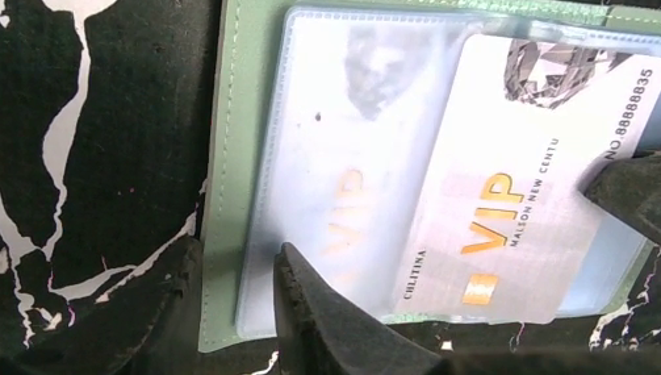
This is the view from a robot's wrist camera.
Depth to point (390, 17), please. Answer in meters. ~0.136 meters
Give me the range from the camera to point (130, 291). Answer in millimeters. ~101 millimeters
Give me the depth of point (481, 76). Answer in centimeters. ~15.0 centimeters
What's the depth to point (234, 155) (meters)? ~0.139 meters
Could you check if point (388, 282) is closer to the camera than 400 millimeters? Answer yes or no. yes
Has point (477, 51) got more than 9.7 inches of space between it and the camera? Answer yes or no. no
